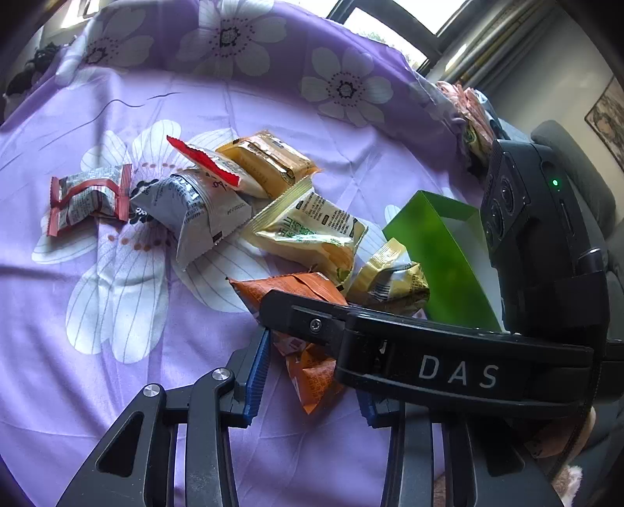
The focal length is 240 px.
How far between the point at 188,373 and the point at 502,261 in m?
0.182

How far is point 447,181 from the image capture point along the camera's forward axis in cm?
53.9

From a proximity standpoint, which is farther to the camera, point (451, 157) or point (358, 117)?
point (451, 157)

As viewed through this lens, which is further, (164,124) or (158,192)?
(164,124)

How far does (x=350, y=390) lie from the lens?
15.3 centimetres

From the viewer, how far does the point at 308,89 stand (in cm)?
42.2

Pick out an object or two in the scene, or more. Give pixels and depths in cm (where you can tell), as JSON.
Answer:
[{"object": "green box", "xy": [437, 250], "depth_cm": 20.9}, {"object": "grey packet", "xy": [191, 211], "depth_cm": 13.0}, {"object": "grey sofa", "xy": [577, 168]}, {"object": "small red-striped packet", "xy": [86, 199]}]

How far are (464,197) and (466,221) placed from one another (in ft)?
1.188

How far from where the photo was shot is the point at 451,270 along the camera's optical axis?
19.8 centimetres

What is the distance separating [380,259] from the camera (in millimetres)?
176

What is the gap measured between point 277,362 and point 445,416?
0.371 feet

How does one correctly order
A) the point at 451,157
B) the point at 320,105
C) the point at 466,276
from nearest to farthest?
the point at 466,276 → the point at 320,105 → the point at 451,157

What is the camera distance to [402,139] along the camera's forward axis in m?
0.508

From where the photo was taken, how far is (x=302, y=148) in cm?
28.9

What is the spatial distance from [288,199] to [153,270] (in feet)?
0.388

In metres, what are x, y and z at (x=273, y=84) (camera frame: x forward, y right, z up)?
(0.392, -0.075, 0.382)

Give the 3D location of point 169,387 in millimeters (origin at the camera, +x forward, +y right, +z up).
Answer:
(106, -79, -68)

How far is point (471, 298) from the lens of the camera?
7.11 inches
